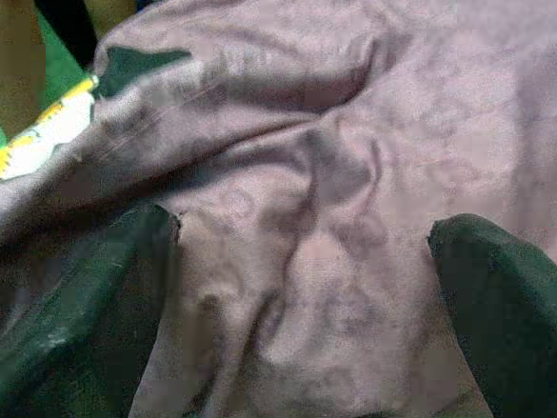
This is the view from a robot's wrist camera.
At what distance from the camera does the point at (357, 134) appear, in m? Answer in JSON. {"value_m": 0.117}
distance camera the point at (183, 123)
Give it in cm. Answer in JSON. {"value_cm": 10.4}
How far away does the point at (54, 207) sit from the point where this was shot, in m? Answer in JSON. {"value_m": 0.089}
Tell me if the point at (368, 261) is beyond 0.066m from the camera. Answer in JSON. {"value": true}
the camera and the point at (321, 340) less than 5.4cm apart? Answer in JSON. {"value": false}
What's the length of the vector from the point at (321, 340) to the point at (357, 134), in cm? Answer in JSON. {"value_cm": 6.0}
